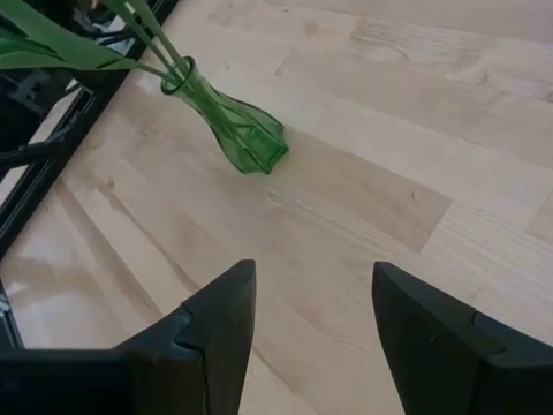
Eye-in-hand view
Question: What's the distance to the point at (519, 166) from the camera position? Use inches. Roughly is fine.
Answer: Around 10 in

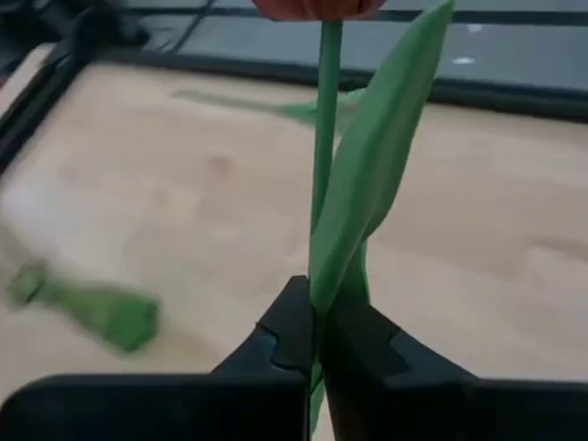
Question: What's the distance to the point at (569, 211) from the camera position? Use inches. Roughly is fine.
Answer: Around 13 in

